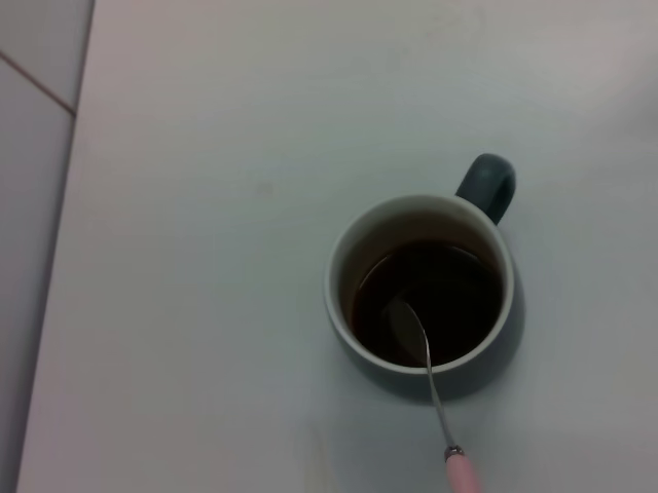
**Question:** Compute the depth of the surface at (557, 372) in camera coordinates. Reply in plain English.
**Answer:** That's 319 mm.

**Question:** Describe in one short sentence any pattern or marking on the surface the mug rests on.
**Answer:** The pale surface is mostly plain, with a few faint smudges.

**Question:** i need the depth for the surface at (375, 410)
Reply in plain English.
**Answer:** Around 336 mm.

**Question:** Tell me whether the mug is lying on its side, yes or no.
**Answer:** No, it is upright.

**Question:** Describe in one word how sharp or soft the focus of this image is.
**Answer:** Soft

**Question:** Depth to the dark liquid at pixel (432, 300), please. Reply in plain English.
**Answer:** The depth is 335 mm.

